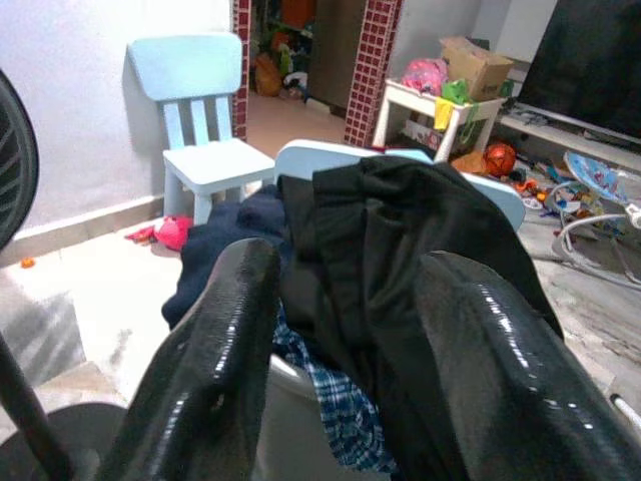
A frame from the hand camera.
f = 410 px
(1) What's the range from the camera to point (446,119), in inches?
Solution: ~78.0 in.
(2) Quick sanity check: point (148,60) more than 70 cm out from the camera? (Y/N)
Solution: Y.
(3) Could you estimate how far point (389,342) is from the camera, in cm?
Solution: ~31.4 cm.
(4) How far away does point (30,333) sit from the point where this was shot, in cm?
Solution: ~103.5 cm.
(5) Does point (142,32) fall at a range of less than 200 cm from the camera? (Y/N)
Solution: Y.
